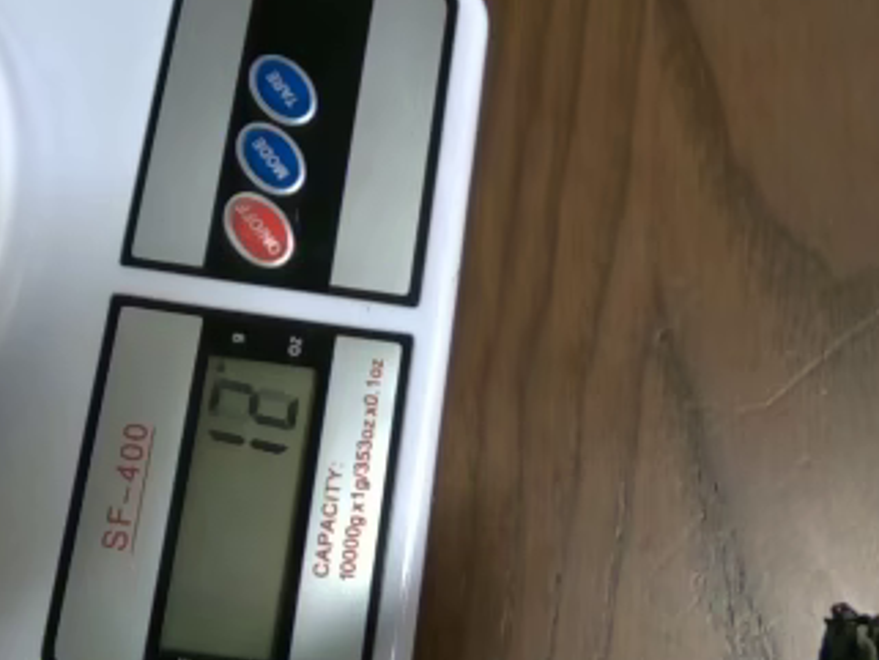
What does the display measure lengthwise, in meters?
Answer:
0.052 m
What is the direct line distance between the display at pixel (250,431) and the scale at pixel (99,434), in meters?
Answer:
0.027 m
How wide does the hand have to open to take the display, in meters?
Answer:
0.020 m
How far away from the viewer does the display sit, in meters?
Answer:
0.160 m
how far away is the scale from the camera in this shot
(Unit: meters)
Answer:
0.158 m
